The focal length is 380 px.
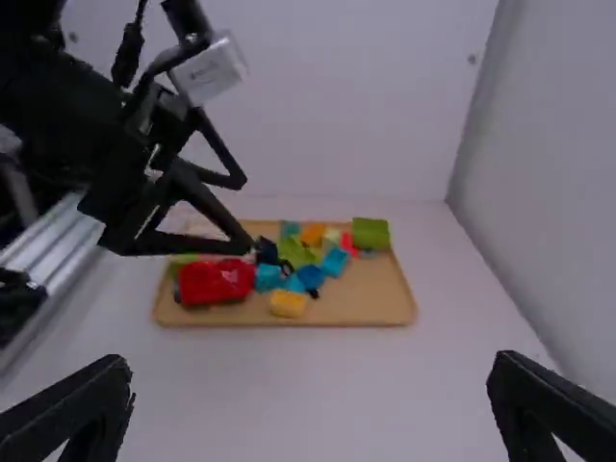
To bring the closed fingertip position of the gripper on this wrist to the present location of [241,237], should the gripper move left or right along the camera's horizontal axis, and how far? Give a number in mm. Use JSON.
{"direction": "left", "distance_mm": 46}

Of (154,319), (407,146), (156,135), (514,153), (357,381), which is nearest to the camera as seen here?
(156,135)

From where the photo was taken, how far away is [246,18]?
67.2 centimetres

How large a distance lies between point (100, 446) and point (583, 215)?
1.913 feet

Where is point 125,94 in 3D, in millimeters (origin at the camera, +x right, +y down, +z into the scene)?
(-116, -89, 236)

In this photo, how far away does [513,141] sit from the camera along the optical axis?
65.4cm

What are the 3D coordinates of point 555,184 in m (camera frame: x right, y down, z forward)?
(0.360, -0.075, 0.545)

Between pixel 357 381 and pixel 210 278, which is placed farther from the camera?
pixel 210 278

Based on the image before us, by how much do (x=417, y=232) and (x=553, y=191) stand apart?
0.847ft

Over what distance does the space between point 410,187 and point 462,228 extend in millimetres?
150

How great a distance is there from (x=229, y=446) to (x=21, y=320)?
29.3 centimetres

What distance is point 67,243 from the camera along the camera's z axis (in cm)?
59.2

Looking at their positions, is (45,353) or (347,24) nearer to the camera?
(45,353)

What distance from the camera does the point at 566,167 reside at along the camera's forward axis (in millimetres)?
525

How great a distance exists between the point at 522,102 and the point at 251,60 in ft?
1.60

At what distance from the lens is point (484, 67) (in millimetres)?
750

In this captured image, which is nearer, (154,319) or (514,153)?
(154,319)

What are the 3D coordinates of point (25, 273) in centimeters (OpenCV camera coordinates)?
(-38.5, 5.2, 50.7)

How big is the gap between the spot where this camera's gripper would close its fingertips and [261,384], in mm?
378

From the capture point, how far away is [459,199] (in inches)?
33.41

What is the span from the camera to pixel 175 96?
0.889 feet

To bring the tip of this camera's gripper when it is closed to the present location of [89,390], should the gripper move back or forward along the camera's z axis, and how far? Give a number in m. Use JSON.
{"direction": "back", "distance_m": 0.017}

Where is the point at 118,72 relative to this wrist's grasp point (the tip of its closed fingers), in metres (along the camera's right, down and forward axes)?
(-0.137, -0.151, 0.172)

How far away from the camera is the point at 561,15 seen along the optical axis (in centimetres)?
54.9

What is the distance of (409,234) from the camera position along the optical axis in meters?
0.75

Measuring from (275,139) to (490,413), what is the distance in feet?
2.01

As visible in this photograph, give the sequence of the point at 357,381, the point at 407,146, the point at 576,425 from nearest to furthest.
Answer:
the point at 576,425, the point at 357,381, the point at 407,146
